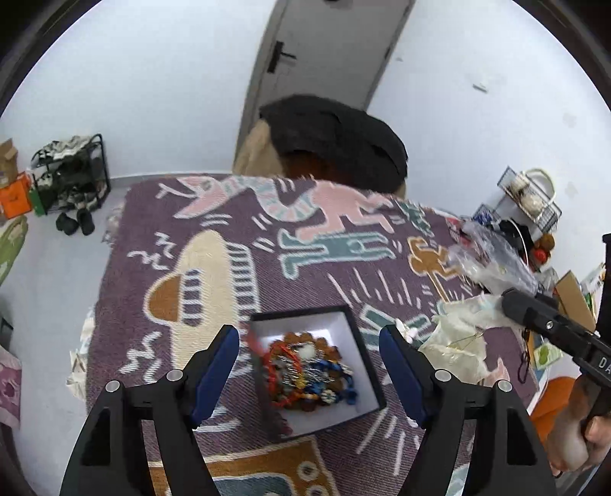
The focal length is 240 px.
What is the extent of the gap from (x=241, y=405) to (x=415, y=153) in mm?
1414

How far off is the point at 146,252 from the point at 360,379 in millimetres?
307

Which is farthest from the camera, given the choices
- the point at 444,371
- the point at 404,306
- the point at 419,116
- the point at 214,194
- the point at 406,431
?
the point at 419,116

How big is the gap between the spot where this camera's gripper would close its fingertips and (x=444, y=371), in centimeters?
7.8

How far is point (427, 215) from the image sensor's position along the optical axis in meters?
0.58

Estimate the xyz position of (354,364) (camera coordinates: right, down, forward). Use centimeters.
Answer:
(4.8, 10.2, 22.3)

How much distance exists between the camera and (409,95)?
1082mm

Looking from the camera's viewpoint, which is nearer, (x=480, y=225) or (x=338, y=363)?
(x=338, y=363)

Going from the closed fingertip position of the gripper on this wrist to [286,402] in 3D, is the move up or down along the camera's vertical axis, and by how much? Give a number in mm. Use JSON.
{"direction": "down", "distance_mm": 90}

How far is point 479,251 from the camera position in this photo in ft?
1.51

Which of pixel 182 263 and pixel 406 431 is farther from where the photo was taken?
pixel 182 263

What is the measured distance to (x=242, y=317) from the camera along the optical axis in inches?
10.16

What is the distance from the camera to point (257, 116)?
4.353 ft

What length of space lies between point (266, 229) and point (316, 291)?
0.423 feet

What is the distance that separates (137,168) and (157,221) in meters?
1.53

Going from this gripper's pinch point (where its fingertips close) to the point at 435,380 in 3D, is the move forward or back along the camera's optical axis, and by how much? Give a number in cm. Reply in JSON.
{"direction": "back", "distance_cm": 6.1}

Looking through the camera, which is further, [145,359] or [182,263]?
[182,263]

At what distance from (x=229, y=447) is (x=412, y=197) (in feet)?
4.50

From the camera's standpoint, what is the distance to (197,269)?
279 millimetres

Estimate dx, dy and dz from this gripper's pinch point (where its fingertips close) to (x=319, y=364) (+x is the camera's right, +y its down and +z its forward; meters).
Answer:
(0.012, 0.064, 0.089)

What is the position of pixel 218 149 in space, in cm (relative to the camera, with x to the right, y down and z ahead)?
(-62.8, -81.9, 143.1)

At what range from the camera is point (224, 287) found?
27.5 cm

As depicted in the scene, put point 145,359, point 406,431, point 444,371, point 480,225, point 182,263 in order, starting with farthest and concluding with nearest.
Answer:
1. point 480,225
2. point 182,263
3. point 406,431
4. point 145,359
5. point 444,371

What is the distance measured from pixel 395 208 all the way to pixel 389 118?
1.18 meters

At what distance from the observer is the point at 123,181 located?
128.0 cm

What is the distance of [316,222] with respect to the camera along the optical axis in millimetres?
415

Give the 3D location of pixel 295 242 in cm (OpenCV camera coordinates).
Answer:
(-1.8, -3.6, 36.6)
